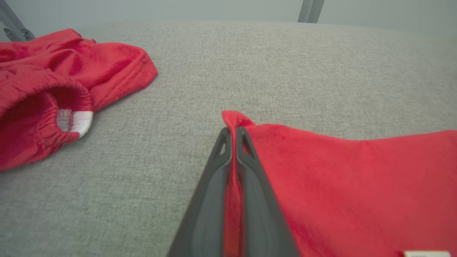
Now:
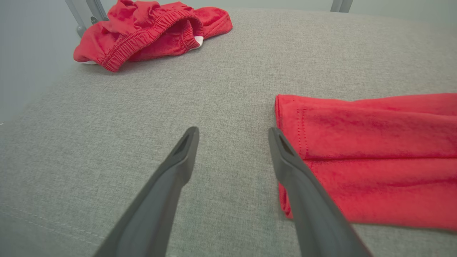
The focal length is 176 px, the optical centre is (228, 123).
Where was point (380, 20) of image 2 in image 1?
[377, 42]
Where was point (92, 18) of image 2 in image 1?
[6, 29]
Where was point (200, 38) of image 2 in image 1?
[86, 114]
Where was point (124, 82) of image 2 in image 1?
out of view
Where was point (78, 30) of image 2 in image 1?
out of view
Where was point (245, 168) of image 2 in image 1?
out of view
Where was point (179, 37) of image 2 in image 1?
[34, 128]
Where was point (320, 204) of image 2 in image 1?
on the gripper
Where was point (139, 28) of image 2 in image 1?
out of view
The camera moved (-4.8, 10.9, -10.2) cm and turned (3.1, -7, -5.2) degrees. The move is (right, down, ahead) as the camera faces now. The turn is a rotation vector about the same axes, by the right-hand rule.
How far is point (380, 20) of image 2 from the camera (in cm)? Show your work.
Same point in image 1: (377, 42)
Lens distortion: too large to triangulate
Depth by eye ≈ 29.1 cm
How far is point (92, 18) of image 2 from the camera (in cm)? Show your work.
Same point in image 1: (6, 29)
Lens distortion: too large to triangulate
Depth by eye ≈ 67.9 cm
